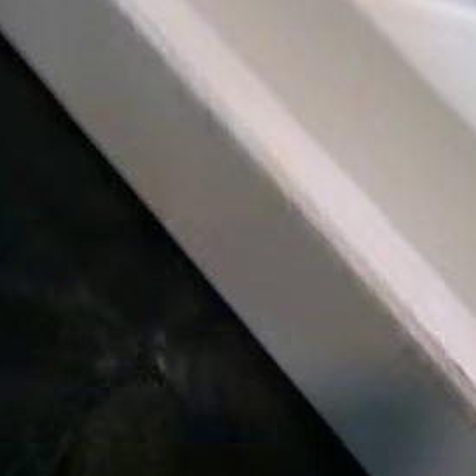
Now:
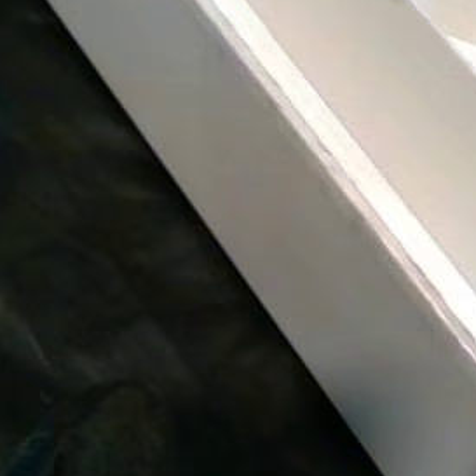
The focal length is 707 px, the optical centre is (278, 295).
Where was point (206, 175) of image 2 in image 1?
[94, 99]
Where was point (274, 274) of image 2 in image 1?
[160, 183]
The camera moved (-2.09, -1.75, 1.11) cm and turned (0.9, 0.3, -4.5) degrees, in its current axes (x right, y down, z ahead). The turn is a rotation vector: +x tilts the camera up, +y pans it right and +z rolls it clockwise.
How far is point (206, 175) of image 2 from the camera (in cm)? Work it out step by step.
Match in image 1: (94, 99)
Lens distortion: small
With the camera's turn undone = (94, 99) rotated by (-0.9, -0.3, 4.5) degrees = (106, 97)
Shift in x = 106 - 206 = -100 px
Pixels from centre = 106 - 278 = -172 px
Depth = (focal length × move right - pixels from centre × move ahead) / shift = (707 × (-2.09) - (-172) × 1.11) / (-100) = (-1477.63 - (-190.92)) / (-100) = -1286.71 / (-100) = 12.9 cm
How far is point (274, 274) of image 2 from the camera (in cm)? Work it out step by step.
Match in image 1: (160, 183)
Lens distortion: small
With the camera's turn undone = (160, 183) rotated by (-0.9, -0.3, 4.5) degrees = (165, 185)
Shift in x = 165 - 274 = -109 px
Pixels from centre = 165 - 278 = -113 px
Depth = (focal length × move right - pixels from centre × move ahead) / shift = (707 × (-2.09) - (-113) × 1.11) / (-109) = (-1477.63 - (-125.43)) / (-109) = -1352.2 / (-109) = 12.4 cm
